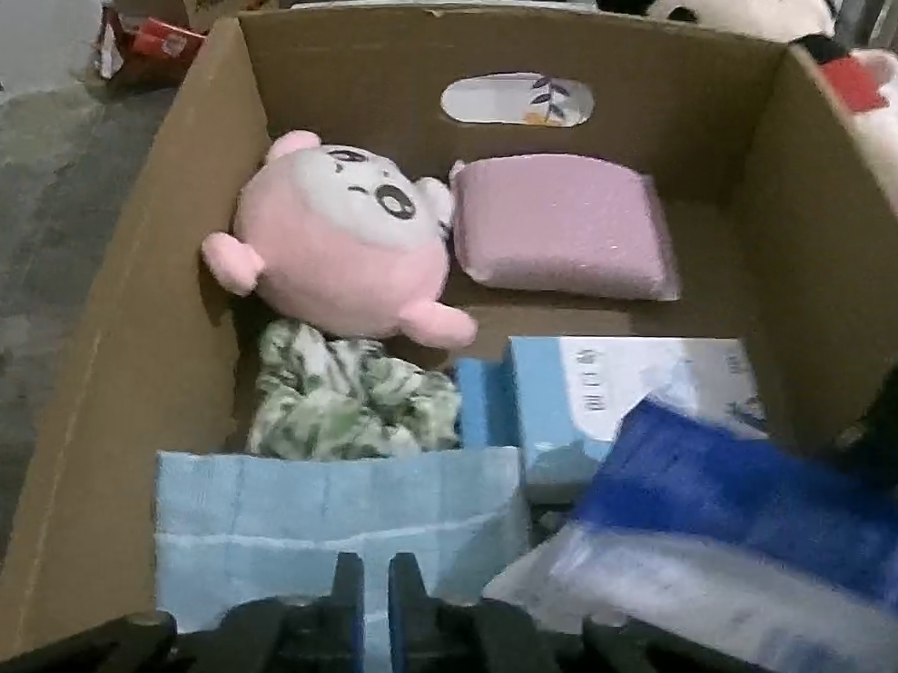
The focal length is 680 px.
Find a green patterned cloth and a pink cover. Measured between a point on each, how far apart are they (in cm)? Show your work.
Green patterned cloth: pixel (333, 400), depth ≈ 25.6 cm
Pink cover: pixel (540, 223), depth ≈ 30.2 cm
Offset across the image ≈ 12.4 cm
Depth offset = 30.2 - 25.6 = 4.6 cm
Straight-line distance = √(offset across the image² + depth offset²) = √(12.4² + 4.6²) = 13.2 cm
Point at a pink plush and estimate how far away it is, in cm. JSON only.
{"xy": [339, 240], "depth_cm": 25.4}
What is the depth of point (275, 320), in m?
0.284
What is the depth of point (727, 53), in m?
0.266
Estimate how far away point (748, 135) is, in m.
0.299
